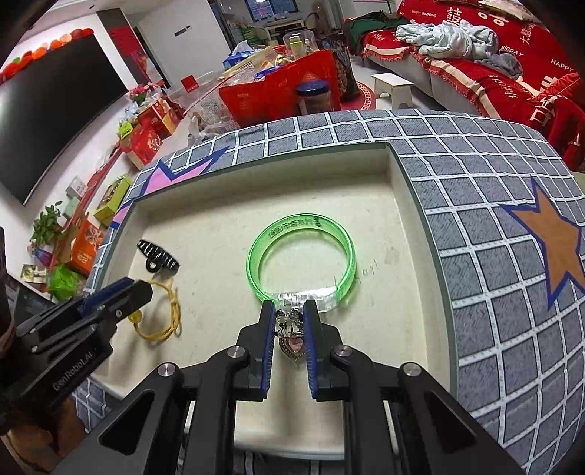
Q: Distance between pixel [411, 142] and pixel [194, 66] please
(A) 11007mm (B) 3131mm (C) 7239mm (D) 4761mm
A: D
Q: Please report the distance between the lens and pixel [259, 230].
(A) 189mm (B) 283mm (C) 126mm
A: A
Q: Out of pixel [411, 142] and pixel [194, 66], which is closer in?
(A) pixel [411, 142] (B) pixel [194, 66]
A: A
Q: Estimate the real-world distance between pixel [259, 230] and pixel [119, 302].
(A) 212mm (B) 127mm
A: B
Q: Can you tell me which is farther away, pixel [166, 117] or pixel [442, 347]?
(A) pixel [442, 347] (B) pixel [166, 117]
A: B
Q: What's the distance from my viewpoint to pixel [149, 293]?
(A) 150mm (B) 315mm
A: A
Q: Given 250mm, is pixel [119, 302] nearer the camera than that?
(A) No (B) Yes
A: B
